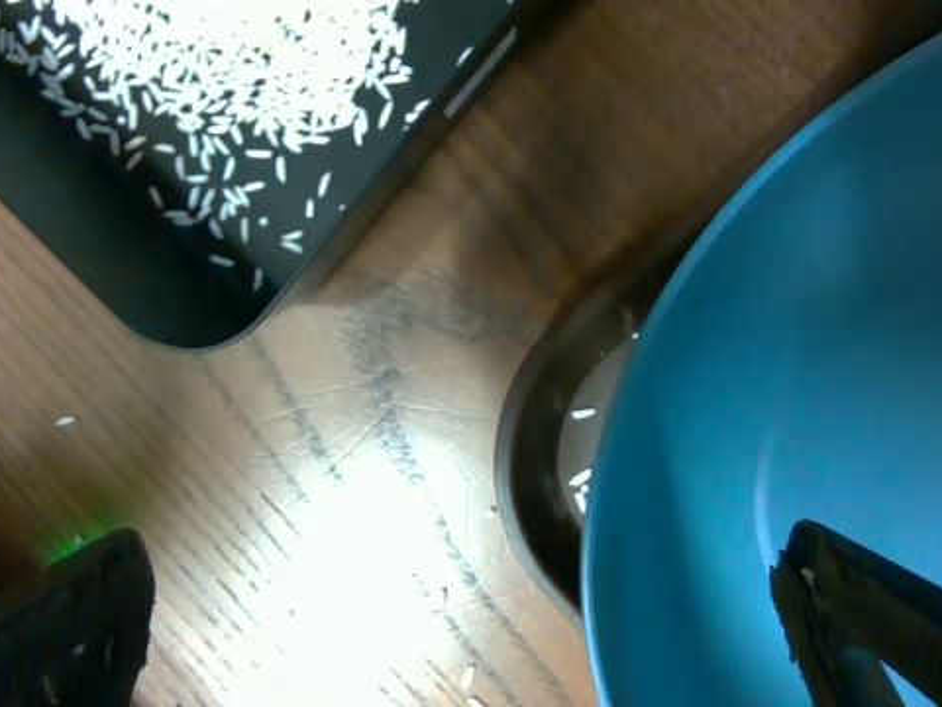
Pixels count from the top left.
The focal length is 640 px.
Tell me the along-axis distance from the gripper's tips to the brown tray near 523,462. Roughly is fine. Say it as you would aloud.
Six centimetres.
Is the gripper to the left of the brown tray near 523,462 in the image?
Yes.
